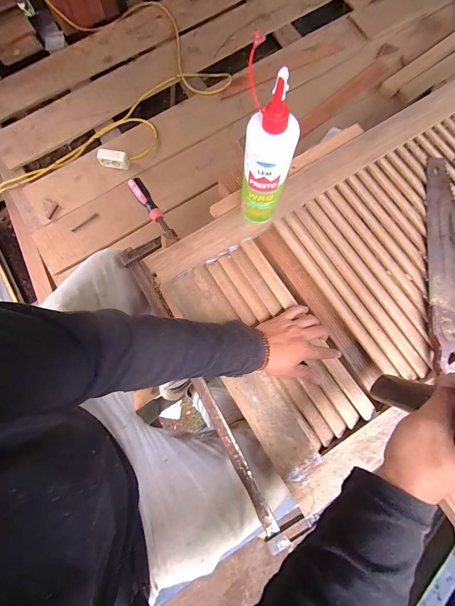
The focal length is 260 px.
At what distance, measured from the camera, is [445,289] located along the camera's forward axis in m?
0.467

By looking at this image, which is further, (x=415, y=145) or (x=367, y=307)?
(x=415, y=145)

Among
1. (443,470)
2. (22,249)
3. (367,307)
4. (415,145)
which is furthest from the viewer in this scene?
(22,249)

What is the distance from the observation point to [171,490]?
0.396 m

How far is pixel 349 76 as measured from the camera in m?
1.101

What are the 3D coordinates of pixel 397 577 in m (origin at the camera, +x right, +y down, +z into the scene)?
(0.143, 0.231, 0.221)

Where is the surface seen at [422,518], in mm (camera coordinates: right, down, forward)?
(169, 187, 228)

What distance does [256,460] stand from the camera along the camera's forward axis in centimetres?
44.0

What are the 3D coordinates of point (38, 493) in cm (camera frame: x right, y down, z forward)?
(-15.5, 15.7, 21.6)

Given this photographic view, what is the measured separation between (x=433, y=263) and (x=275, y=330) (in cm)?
32.0

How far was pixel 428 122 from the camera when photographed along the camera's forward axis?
1.772 feet

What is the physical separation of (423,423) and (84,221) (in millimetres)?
1131

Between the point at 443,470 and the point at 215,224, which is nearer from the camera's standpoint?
the point at 443,470

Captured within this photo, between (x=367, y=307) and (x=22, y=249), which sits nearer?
(x=367, y=307)

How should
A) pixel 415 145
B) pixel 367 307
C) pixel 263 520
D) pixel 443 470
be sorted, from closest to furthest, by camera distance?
pixel 443 470 < pixel 263 520 < pixel 367 307 < pixel 415 145

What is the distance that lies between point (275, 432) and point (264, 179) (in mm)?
390

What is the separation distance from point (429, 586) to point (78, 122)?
7.724 ft

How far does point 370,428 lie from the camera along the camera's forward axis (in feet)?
1.393

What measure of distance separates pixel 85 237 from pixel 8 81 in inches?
30.11

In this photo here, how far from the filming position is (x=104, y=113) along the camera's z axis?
1.059 m

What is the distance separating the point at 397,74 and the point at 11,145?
159.3 cm

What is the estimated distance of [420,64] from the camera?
1.085 m

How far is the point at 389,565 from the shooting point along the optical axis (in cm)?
22.5
